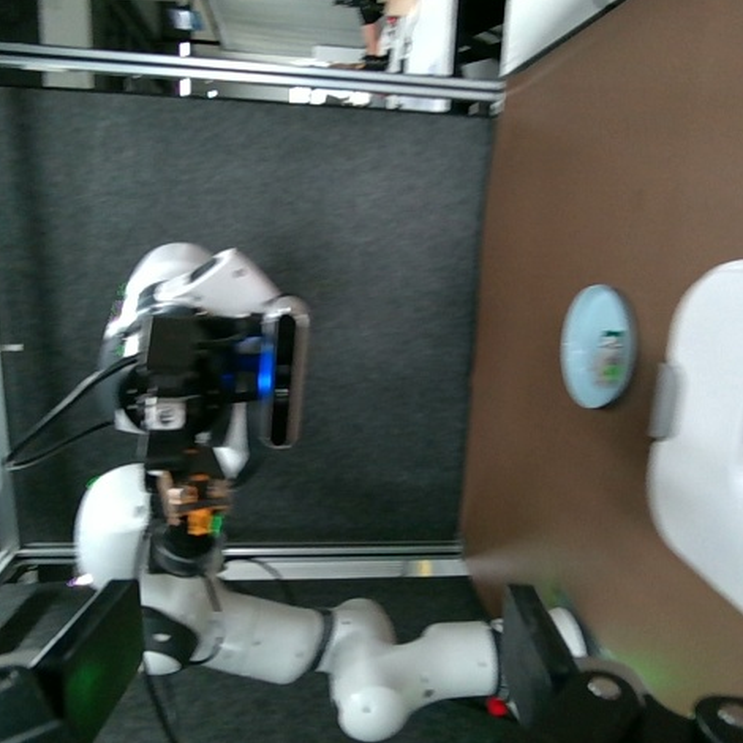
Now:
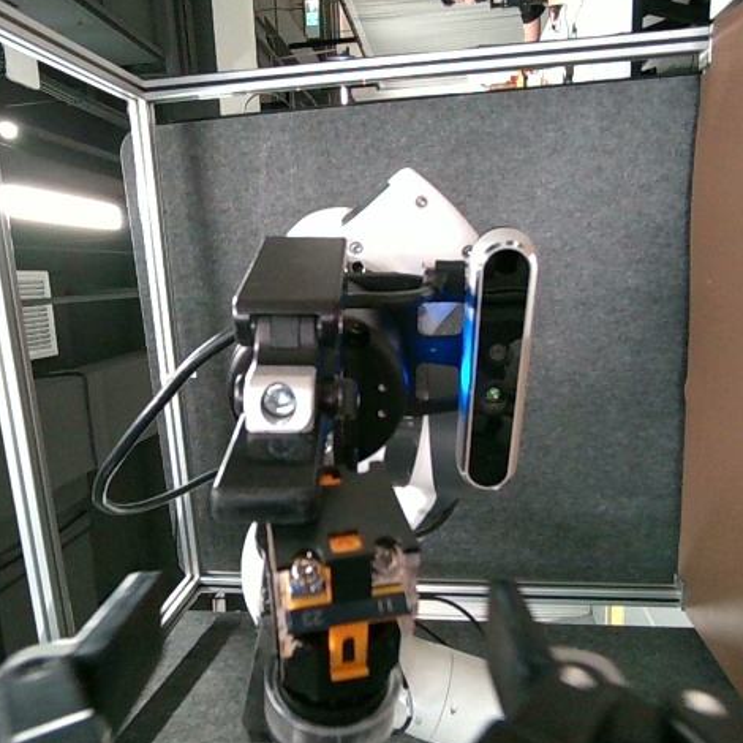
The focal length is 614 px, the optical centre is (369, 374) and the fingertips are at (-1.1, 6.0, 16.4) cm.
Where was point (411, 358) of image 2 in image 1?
[233, 368]
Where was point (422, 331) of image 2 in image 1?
[240, 351]
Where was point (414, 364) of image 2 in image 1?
[235, 371]
